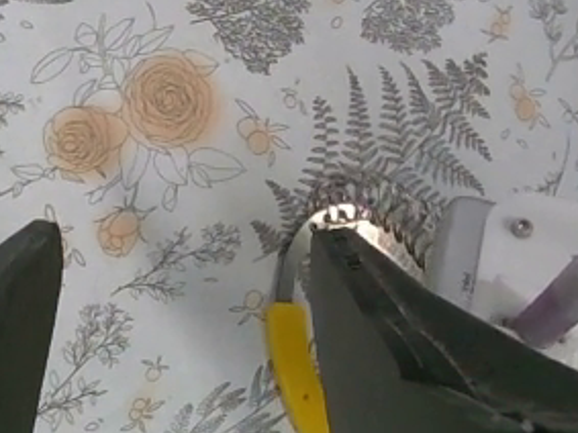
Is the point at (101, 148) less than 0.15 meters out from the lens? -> no
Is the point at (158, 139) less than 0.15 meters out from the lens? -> no
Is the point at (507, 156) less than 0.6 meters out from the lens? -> yes
